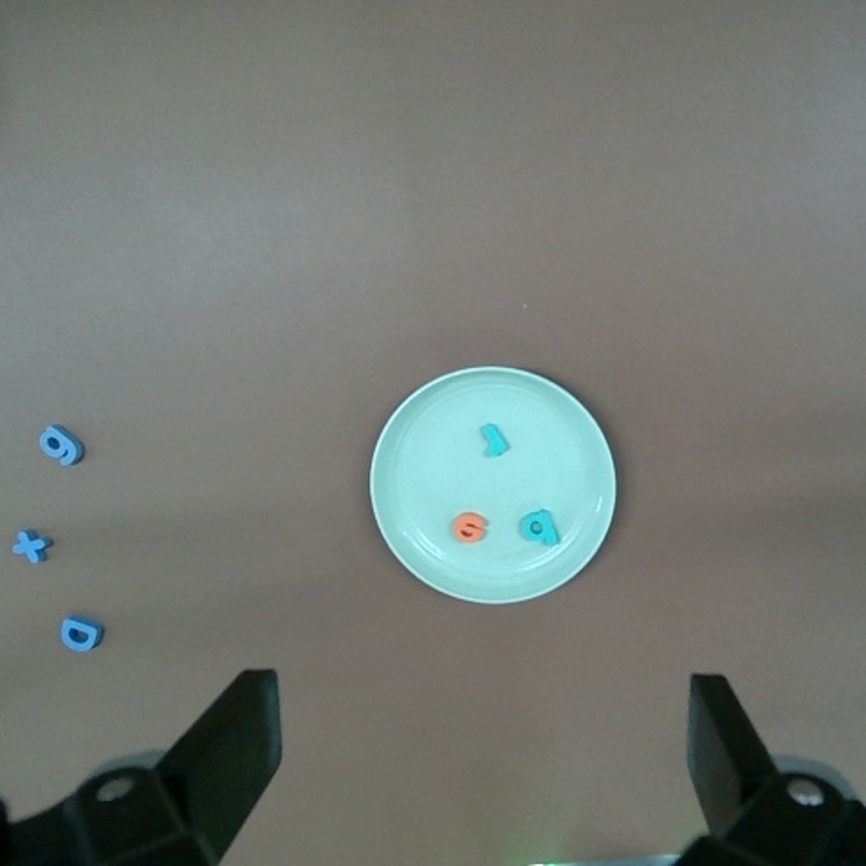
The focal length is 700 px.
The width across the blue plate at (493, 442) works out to 19.8cm.
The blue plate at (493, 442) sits 57.6cm from the camera.
